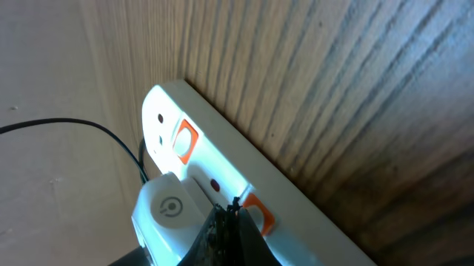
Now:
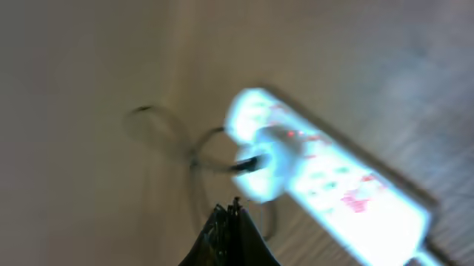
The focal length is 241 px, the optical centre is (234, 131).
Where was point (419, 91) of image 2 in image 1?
out of view
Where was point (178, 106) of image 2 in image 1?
[114, 96]
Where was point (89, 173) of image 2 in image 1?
[40, 181]
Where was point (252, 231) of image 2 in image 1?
on the gripper
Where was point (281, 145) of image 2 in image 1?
[173, 238]
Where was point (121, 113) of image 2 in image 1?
[52, 110]
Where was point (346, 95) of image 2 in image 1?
[318, 112]
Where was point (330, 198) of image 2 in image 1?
out of view
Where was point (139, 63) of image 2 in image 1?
[48, 41]
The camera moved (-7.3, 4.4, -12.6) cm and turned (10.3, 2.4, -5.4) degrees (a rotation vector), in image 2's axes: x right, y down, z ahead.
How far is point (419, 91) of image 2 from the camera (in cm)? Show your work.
Match in image 1: out of view, so can't triangulate
Depth by eye ≈ 17.3 cm
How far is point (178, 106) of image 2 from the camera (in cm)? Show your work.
Match in image 1: (114, 96)
Lens distortion: small
Without the rotation = (114, 96) rotated by (-10.3, -2.4, 5.4) degrees = (105, 128)
Parallax in x = 105 − 178 = -73 px
Pixels from centre = 105 − 234 = -129 px
Depth = (focal length × move right − pixels from centre × move ahead) / parallax = (241 × (-7.3) − (-129) × (-12.6)) / (-73) = (-1759.3 − 1625.4) / (-73) = -3384.7 / (-73) = 46.4 cm
